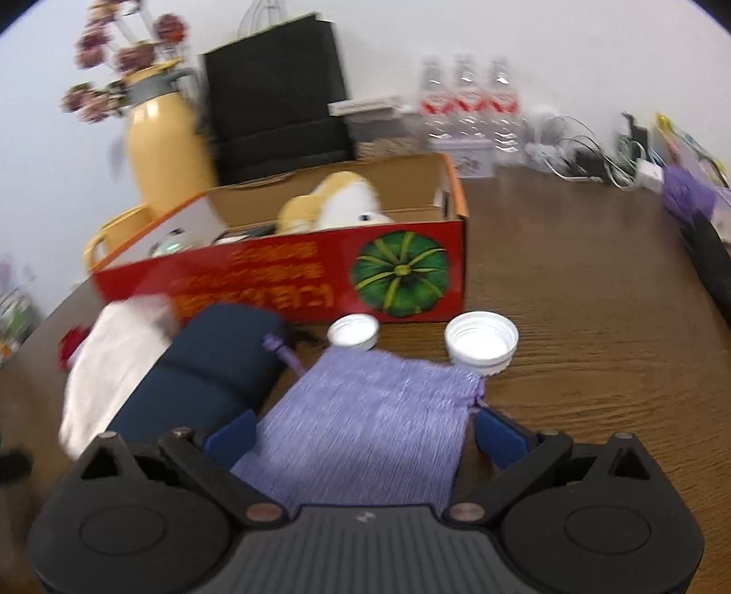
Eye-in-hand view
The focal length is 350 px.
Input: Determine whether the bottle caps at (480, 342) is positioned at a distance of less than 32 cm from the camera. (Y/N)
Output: Y.
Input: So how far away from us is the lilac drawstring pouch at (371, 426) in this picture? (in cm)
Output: 13.9 cm.
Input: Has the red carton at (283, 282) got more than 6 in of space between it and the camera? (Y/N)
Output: Y.
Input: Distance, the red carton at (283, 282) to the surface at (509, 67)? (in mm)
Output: 594 mm.
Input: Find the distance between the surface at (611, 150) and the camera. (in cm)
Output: 54.5 cm.
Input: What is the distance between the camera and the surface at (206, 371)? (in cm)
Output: 16.1 cm.
